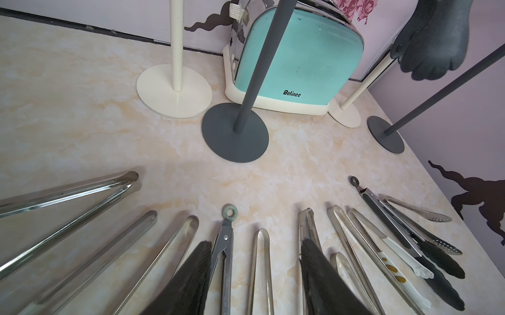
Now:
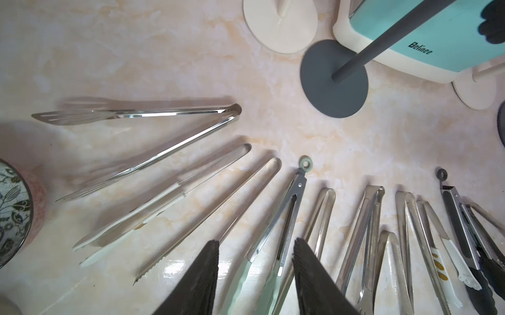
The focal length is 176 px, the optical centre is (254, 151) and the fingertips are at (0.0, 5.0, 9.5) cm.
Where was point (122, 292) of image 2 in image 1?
out of view
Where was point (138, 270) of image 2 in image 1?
out of view
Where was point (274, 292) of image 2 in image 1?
out of view
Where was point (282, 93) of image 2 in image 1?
[189, 151]
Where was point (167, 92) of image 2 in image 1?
[34, 183]
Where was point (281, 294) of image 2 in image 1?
out of view
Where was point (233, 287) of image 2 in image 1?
out of view
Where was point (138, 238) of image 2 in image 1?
out of view
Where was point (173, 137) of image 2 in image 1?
[40, 233]
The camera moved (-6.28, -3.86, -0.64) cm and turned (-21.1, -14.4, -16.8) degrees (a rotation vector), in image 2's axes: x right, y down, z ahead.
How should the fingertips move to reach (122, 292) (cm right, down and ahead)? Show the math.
In image 1: out of view, so can't triangulate
Depth by eye ≈ 22.7 cm
Right of the camera ≈ -17.0 cm
Down from the camera ≈ 17.1 cm
From the fingertips = (right, down, depth) - fingertips = (-17.0, 17.1, 22.7) - (0.0, 5.0, 9.5) = (-17.0, 12.1, 13.2) cm
Would the fingertips close on that exact spot? no
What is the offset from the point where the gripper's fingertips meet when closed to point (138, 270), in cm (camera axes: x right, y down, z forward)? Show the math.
In image 1: out of view, so can't triangulate
Depth by eye ≈ 23.3 cm
Right of the camera ≈ -15.4 cm
Down from the camera ≈ 14.9 cm
From the fingertips = (right, down, depth) - fingertips = (-15.4, 14.9, 23.3) - (0.0, 5.0, 9.5) = (-15.4, 9.9, 13.8) cm
Would the fingertips close on that exact spot? no
